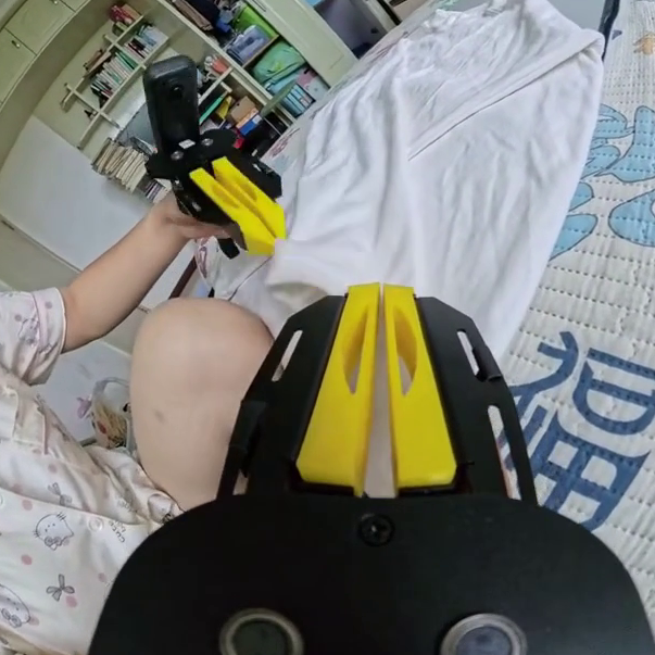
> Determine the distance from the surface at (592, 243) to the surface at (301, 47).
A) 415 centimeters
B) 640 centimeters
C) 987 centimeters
A
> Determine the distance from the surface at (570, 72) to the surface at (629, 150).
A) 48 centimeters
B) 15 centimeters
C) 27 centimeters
B
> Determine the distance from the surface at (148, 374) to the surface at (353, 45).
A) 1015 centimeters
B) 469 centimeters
B
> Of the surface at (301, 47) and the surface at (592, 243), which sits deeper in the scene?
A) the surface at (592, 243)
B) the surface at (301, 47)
B
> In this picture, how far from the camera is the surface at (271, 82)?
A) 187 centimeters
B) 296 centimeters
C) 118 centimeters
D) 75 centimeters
B
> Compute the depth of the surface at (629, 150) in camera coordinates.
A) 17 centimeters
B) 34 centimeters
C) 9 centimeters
A
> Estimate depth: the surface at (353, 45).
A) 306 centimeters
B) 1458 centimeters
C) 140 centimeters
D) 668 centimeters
A
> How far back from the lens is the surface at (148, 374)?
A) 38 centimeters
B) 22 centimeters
A
